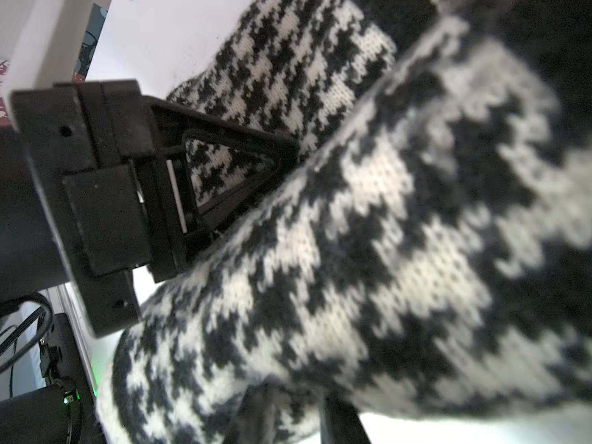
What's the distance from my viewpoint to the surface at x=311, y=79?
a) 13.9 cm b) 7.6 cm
a) 13.9 cm
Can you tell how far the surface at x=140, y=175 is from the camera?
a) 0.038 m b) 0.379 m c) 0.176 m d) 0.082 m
d) 0.082 m
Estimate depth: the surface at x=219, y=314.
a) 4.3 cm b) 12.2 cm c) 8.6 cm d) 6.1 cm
c) 8.6 cm
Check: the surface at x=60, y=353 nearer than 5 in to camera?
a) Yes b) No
b) No
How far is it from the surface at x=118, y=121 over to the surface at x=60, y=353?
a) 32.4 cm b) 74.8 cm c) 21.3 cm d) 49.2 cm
a) 32.4 cm
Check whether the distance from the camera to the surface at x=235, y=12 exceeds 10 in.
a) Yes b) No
b) No
